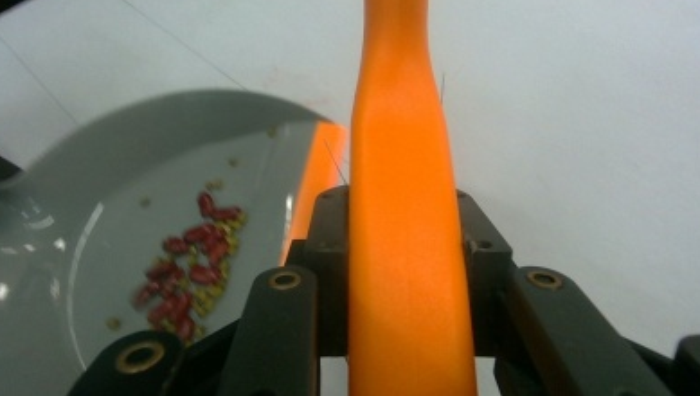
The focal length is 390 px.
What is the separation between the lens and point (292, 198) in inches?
8.18

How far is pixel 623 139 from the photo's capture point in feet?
0.643

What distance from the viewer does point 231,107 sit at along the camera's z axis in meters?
0.248

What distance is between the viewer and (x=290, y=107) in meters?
0.241

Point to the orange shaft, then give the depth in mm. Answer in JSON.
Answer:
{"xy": [407, 251], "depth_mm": 76}

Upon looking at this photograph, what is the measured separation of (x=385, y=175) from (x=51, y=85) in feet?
1.024

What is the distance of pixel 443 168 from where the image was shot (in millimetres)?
85

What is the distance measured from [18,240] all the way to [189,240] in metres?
0.100

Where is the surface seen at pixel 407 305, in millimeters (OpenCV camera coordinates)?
(11, 20, 72)

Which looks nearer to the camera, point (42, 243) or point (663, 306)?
point (663, 306)

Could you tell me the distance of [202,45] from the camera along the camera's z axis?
0.284 meters

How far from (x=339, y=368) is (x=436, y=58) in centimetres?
18.7

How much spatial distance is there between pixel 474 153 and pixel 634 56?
0.380ft

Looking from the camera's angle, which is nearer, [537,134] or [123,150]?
[537,134]

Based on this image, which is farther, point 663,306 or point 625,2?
point 625,2

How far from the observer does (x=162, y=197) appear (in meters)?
0.221

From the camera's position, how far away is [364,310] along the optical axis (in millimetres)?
73

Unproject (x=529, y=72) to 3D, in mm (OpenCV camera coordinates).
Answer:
(106, -73, 227)
